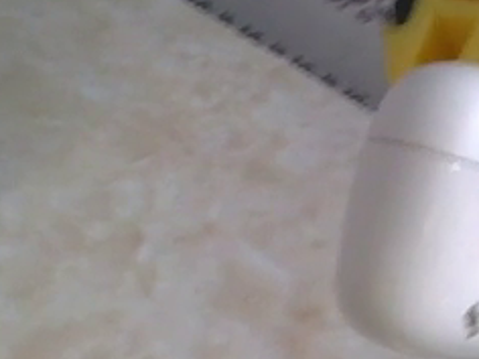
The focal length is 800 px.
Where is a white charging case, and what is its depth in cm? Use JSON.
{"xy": [445, 278], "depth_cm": 11.4}
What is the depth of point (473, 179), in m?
0.112
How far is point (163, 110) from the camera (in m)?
0.581
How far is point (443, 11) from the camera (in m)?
0.142
